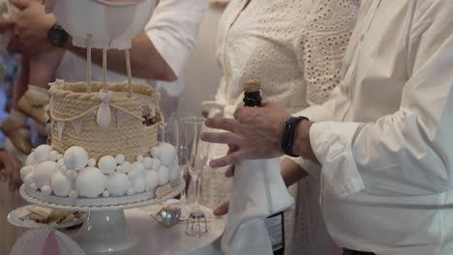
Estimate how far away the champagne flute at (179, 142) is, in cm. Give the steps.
Opposite edges: (182, 114), (173, 205)
Actual size ≈ 19.7 cm
Size in the image = sqrt((182 - 173)^2 + (205 - 114)^2) = 91 px
Focal length ≈ 580 px
Depth = focal length * actual size / size in the image = 580 * 19.7 / 91 = 125.6 cm
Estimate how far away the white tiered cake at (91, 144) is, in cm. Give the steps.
Opposite edges: (21, 170), (179, 170)
Actual size ≈ 29.0 cm
Size in the image = 179 - 21 = 158 px
Depth = focal length * actual size / size in the image = 580 * 29.0 / 158 = 106.5 cm
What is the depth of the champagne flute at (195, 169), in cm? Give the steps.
Opposite edges: (196, 117), (196, 235)
Actual size ≈ 25.9 cm
Size in the image = 235 - 117 = 118 px
Depth = focal length * actual size / size in the image = 580 * 25.9 / 118 = 127.3 cm
